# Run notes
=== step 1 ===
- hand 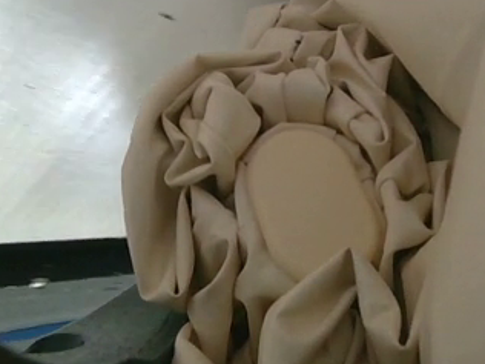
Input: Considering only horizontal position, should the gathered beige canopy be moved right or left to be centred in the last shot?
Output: Left.
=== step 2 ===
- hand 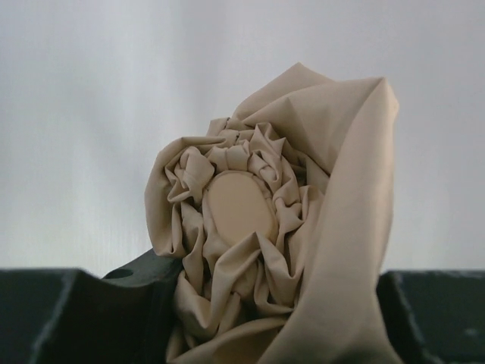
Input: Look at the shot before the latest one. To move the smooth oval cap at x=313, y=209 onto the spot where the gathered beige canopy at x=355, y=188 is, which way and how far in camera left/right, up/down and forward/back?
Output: Right by 0.6 centimeters, then up by 0.3 centimeters, then forward by 0.2 centimeters.
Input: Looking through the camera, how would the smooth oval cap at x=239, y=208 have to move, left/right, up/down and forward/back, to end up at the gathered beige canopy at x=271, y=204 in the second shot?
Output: Right by 0.9 centimeters, then up by 0.1 centimeters, then forward by 0.2 centimeters.
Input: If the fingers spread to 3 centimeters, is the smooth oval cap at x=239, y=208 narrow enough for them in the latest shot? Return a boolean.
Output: True
